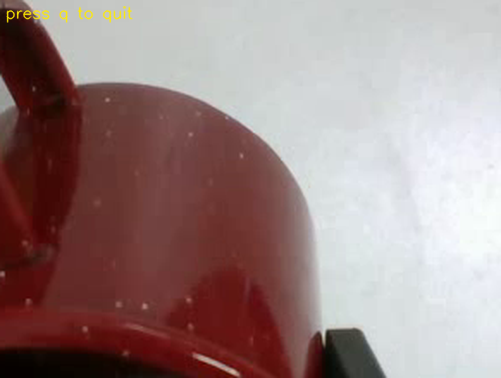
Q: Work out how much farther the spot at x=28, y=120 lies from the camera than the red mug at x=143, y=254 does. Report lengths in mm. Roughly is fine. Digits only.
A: 44
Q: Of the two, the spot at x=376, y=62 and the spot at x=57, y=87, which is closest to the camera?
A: spot at x=57, y=87
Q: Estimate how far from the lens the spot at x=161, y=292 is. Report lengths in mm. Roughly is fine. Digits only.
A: 143
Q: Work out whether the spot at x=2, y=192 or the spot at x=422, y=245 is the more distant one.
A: spot at x=422, y=245
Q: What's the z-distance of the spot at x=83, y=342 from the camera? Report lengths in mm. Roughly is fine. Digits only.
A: 131
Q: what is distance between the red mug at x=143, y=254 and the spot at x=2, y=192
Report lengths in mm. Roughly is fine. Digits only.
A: 23
